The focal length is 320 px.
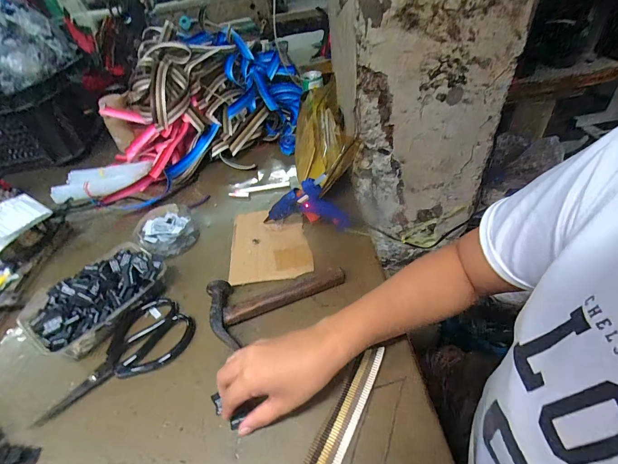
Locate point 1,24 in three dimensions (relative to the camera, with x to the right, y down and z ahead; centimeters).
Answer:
(-71.8, -48.5, 74.3)

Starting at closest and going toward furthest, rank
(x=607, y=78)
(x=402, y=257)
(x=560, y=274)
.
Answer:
1. (x=560, y=274)
2. (x=402, y=257)
3. (x=607, y=78)

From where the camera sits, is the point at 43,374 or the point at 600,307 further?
the point at 43,374

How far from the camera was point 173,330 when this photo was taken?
0.421m

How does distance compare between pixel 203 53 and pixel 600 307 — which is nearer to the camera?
pixel 600 307

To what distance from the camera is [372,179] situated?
0.580 metres

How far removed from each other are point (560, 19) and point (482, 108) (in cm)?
55.8

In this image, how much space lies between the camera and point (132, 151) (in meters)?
0.767

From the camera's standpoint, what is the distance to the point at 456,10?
0.373m

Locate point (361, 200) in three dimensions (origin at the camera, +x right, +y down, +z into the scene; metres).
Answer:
(0.105, -0.062, 0.631)

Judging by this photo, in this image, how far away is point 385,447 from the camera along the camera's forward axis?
0.983 feet

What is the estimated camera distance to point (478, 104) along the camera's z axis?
44.8 centimetres

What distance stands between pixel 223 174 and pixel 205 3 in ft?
3.577

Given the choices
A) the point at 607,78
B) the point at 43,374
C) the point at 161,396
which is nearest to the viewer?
the point at 161,396

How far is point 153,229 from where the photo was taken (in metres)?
0.532

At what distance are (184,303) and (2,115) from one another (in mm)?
750

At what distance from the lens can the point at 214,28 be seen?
114.6 centimetres

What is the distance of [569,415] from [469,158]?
1.325 feet

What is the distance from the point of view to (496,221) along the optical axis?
0.983ft

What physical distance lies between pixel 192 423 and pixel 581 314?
0.356m

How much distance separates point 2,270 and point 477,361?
787mm

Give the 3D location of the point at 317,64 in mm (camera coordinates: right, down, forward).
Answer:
(31, -627, 1191)

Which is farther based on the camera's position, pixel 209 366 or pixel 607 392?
pixel 209 366
